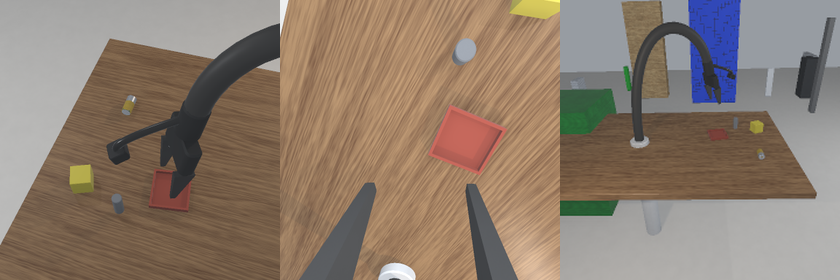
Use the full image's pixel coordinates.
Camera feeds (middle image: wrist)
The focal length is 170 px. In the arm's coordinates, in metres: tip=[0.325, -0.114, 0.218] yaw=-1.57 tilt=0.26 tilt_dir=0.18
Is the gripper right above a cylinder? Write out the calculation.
Cylinder: pixel (464, 51)
Going straight down, the gripper lands at: (432, 127)
Gap right in the picture ≈ 0.038 m
Gap up in the picture ≈ 0.106 m
Picture right, in the arm's axes = (cos(yaw), sin(yaw)) = (cos(-1.57), sin(-1.57)) = (0.001, -1.000)
Picture up, in the arm's axes = (-sin(yaw), cos(yaw)) = (1.000, 0.001)
Move = gap right × picture right + gap up × picture up = 0.038 × (0.001, -1.000) + 0.106 × (1.000, 0.001) = (0.106, -0.038) m
Goal = tip + move = (0.325, -0.114) + (0.106, -0.038) = (0.431, -0.152) m
Distance to move = √(0.106² + (-0.038)²) = 0.113 m
Lined up (within 0.02 m)? 0.113 ≥ 0.02, so no
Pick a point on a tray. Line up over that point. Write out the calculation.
Tray: pixel (466, 140)
Going straight down, the gripper lands at: (432, 127)
Gap right in the picture ≈ 0.057 m
Gap up in the picture ≈ -0.020 m
Picture right, in the arm's axes = (cos(yaw), sin(yaw)) = (cos(-1.57), sin(-1.57)) = (0.001, -1.000)
Picture up, in the arm's axes = (-sin(yaw), cos(yaw)) = (1.000, 0.001)
Move = gap right × picture right + gap up × picture up = 0.057 × (0.001, -1.000) + (-0.020) × (1.000, 0.001) = (-0.020, -0.057) m
Goal = tip + move = (0.325, -0.114) + (-0.020, -0.057) = (0.305, -0.171) m
Distance to move = √((-0.020)² + (-0.057)²) = 0.060 m
Lined up to begin with (within 0.02 m)? 0.060 ≥ 0.02, so no
